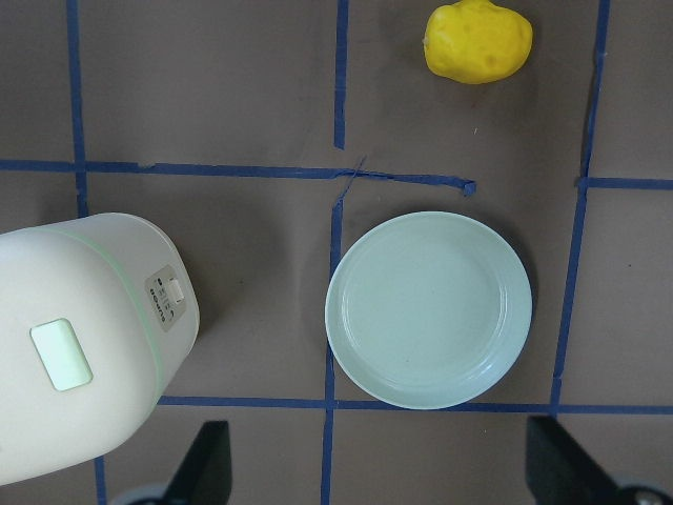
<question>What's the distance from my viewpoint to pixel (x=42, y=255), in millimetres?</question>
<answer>302 millimetres</answer>
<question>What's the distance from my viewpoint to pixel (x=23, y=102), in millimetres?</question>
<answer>450 millimetres</answer>
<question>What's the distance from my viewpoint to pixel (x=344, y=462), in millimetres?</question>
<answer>528 millimetres</answer>
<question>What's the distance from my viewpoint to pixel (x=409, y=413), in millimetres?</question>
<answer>518 millimetres</answer>
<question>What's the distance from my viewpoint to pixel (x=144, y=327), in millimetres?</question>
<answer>333 millimetres</answer>
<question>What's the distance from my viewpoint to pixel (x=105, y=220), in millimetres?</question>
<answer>398 millimetres</answer>
